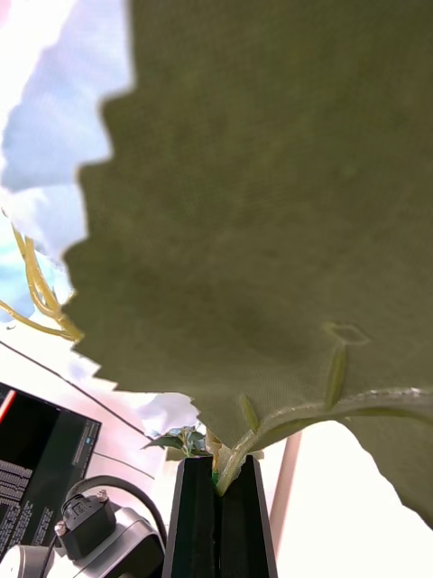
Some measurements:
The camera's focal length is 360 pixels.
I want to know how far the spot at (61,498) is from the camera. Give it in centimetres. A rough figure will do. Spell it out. one hundred sixty-eight centimetres
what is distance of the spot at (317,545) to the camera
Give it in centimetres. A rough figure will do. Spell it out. forty-six centimetres
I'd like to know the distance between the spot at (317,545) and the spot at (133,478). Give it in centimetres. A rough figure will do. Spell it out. one hundred eighty-one centimetres
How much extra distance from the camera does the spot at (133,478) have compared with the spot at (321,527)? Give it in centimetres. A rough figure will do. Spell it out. one hundred fifty-four centimetres
